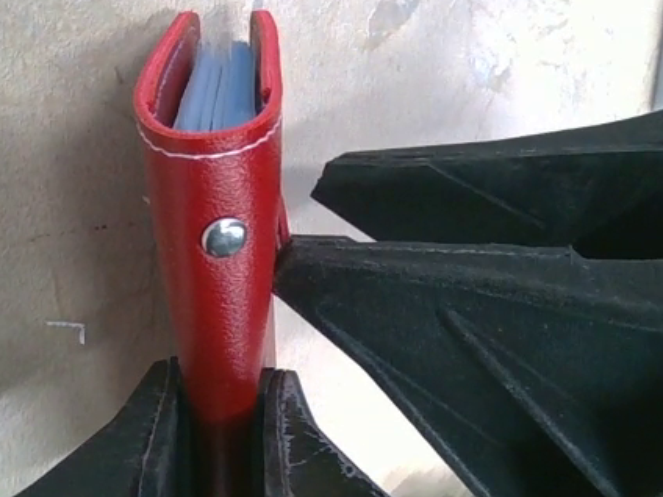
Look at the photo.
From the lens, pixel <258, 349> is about 114 millimeters away.
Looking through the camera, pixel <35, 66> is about 128 millimeters away.
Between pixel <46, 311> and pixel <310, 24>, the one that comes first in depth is pixel <46, 311>.
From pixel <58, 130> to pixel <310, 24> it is 86 millimeters.
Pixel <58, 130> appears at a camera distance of 135 millimeters.
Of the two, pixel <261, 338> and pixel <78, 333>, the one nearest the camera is pixel <261, 338>.
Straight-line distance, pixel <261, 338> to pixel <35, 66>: 71 millimeters.
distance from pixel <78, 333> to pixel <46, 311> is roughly 11 millimeters
